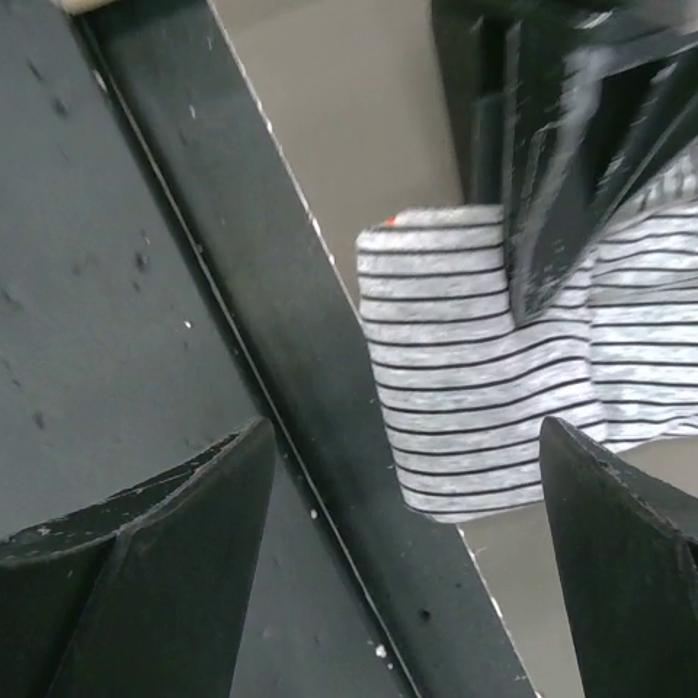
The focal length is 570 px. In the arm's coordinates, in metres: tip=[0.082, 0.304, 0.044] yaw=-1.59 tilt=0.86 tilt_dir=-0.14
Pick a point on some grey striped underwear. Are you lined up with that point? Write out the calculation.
Grey striped underwear: pixel (665, 342)
Going straight down, the gripper lands at: (393, 414)
Error right in the image ≈ 0.090 m
Error up in the image ≈ 0.024 m
Image right, in the arm's axes = (cos(yaw), sin(yaw)) = (cos(-1.59), sin(-1.59)) = (-0.019, -1.000)
Image up, in the arm's axes = (-sin(yaw), cos(yaw)) = (1.000, -0.019)
Move = error right × image right + error up × image up = 0.090 × (-0.019, -1.000) + 0.024 × (1.000, -0.019) = (0.022, -0.090) m
Goal = tip + move = (0.082, 0.304) + (0.022, -0.090) = (0.104, 0.214) m
Length of the move = √(0.022² + (-0.090)²) = 0.093 m
Lined up (within 0.02 m)? 0.093 ≥ 0.02, so no
